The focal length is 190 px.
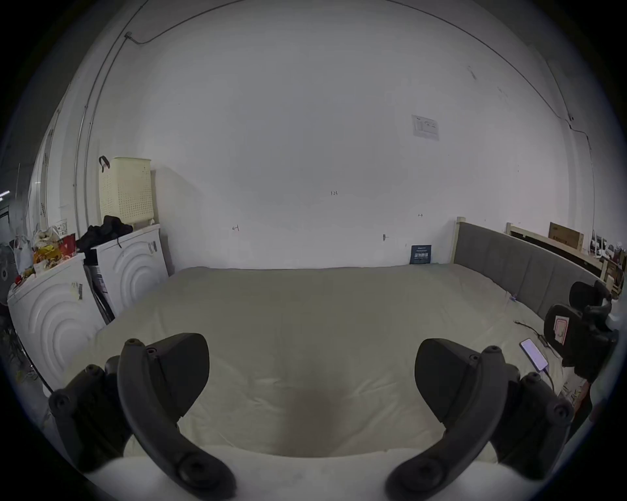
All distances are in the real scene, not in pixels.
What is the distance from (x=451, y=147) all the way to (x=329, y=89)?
0.954 m

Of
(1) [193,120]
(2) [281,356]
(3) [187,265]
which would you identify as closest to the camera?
(2) [281,356]

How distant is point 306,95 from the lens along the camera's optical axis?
35.42 inches

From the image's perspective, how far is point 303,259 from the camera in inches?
47.48

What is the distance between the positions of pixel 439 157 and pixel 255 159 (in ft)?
4.103

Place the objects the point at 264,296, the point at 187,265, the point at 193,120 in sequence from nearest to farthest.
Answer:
the point at 264,296
the point at 193,120
the point at 187,265

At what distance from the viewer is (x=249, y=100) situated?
89.7cm

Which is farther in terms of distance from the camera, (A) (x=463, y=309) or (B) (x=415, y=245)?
(B) (x=415, y=245)

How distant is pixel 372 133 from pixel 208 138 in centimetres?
107.6

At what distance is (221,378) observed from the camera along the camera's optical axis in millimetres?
380

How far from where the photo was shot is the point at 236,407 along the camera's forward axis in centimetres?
30.6

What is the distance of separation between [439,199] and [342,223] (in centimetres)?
73.6

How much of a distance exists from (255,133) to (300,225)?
0.663 meters

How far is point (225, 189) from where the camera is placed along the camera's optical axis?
107.0 cm

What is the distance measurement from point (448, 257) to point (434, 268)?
0.983 ft

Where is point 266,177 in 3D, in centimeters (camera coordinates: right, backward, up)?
(-29.1, -105.9, 45.3)

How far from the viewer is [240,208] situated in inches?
43.68

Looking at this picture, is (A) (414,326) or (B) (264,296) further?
(B) (264,296)

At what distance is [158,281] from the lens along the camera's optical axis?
98.8 centimetres

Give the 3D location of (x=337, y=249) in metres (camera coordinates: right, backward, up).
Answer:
(0.151, -1.188, 0.014)

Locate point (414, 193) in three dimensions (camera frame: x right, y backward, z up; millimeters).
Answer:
(671, -1084, 388)

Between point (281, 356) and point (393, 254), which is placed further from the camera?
point (393, 254)

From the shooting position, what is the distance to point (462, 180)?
1039 millimetres
